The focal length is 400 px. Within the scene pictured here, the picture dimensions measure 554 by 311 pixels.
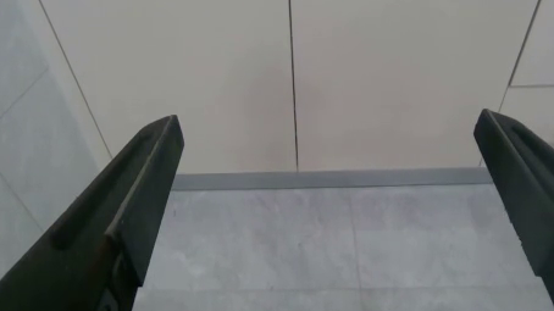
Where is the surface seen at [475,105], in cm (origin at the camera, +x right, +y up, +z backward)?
(38.2, 9.6, -73.7)

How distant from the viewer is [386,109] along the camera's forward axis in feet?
2.469

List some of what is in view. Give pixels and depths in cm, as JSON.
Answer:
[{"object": "cabinet doors", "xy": [277, 29], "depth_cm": 65.0}]

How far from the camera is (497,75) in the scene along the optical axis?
2.259 feet

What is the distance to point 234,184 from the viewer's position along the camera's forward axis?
992 millimetres

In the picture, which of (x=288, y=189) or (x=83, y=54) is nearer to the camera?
(x=83, y=54)

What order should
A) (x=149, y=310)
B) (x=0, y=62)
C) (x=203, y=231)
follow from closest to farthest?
(x=0, y=62) → (x=149, y=310) → (x=203, y=231)

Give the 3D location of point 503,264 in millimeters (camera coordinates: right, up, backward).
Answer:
(468, -226, -791)

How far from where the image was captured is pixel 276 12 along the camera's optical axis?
0.631m

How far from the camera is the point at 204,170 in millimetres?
882

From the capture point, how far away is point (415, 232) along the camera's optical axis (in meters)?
0.866

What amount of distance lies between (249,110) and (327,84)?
159 millimetres

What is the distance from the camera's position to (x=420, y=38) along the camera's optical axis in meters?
0.648

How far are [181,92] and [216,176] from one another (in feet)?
0.933

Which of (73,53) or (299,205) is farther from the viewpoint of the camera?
(299,205)

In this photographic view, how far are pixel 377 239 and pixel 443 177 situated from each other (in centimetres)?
24.5

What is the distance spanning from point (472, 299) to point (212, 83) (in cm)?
64.3

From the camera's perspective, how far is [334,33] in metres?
0.651
